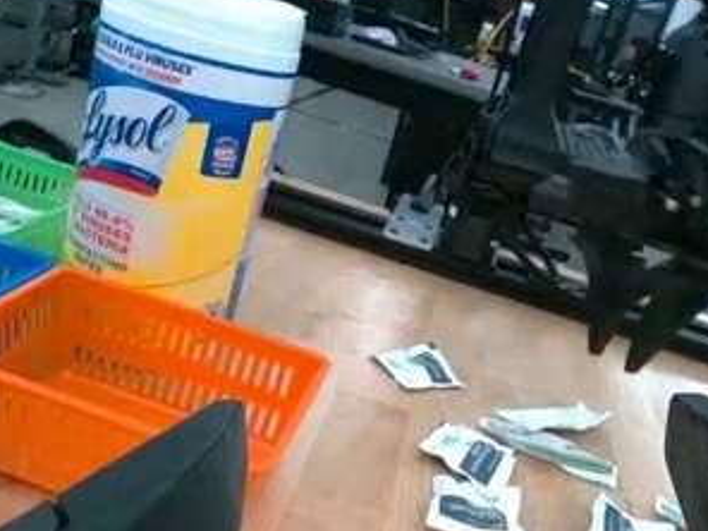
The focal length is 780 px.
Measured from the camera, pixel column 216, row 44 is 373 mm away.
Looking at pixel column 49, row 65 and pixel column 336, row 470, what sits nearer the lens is pixel column 336, row 470.
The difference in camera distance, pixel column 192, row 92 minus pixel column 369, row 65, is -742 mm.
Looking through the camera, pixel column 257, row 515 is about 352 mm away.
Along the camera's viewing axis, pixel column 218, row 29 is 373 mm out.
